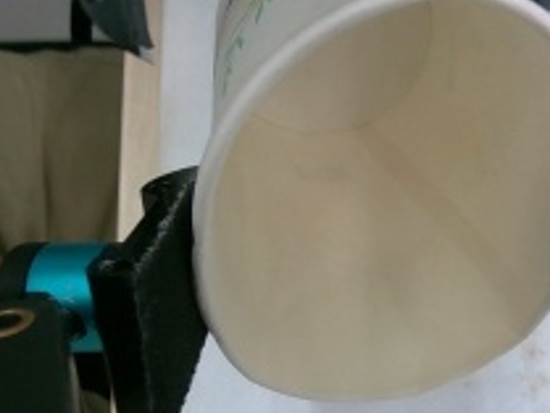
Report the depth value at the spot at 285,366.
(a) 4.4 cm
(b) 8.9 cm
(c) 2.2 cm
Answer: b
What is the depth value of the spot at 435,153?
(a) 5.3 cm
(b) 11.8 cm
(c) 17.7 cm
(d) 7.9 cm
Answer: b
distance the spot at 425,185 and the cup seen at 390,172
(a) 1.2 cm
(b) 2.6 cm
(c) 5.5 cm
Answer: a
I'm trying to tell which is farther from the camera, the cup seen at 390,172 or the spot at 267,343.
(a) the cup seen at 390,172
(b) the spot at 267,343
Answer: a
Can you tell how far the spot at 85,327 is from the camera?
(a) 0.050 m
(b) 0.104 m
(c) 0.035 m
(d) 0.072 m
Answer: d
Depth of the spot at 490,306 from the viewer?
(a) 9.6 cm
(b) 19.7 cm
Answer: a
